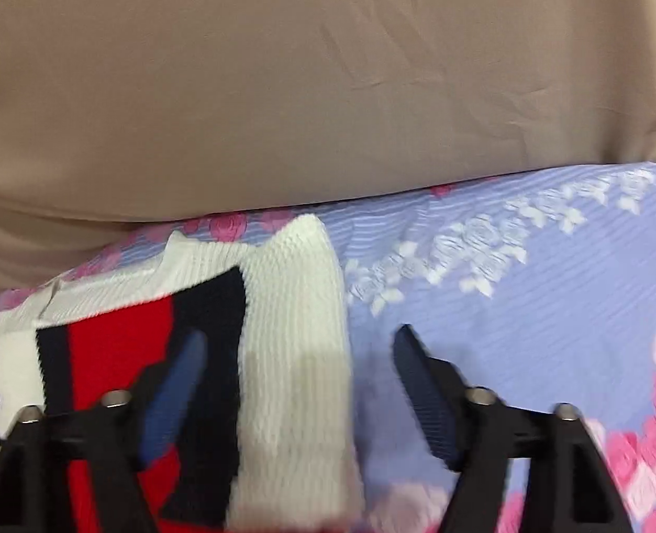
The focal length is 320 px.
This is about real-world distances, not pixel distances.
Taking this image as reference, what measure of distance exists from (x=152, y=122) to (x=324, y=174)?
0.143 m

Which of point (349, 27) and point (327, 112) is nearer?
point (349, 27)

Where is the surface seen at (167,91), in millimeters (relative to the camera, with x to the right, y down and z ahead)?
(-116, -129, 193)

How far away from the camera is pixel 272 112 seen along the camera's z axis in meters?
0.206

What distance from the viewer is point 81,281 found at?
248 mm

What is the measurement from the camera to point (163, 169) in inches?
9.34

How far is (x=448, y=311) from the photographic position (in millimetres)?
170

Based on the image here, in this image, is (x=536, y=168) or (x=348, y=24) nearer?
(x=348, y=24)

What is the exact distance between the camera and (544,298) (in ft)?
0.519

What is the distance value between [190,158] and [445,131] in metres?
0.193

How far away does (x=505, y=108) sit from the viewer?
18.0 centimetres

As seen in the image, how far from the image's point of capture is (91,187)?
24.3cm

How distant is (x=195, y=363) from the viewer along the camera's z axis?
0.104 metres

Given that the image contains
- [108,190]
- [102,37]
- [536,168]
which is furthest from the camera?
[108,190]

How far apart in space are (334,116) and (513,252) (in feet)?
0.487

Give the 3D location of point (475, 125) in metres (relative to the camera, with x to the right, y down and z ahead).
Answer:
(0.104, -0.094, 0.192)

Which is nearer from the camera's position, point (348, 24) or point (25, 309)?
point (348, 24)

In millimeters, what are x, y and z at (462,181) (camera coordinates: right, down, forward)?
(99, -61, 219)

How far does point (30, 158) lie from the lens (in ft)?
0.664

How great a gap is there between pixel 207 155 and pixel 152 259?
10.3cm

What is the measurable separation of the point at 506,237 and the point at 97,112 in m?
0.320

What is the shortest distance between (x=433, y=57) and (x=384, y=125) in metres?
0.061

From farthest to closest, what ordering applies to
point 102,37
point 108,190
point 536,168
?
point 108,190, point 536,168, point 102,37
